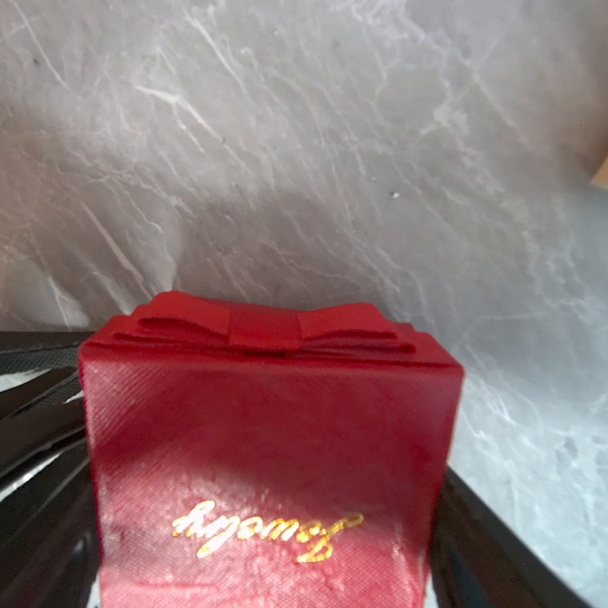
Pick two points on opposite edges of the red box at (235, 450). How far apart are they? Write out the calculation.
Actual size ≈ 8.0 cm
Edge pixels: (90, 450), (449, 450)
Apparent size = 449 - 90 = 359 px
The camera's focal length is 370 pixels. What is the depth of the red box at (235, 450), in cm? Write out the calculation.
Depth = focal length * actual size / apparent size = 370 * 8.0 / 359 = 8.2 cm
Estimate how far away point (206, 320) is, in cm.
8.6
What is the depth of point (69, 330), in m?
0.14
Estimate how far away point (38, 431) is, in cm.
9.3
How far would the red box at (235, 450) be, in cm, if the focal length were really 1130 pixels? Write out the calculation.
Depth = focal length * actual size / apparent size = 1130 * 8.0 / 359 = 25.2 cm
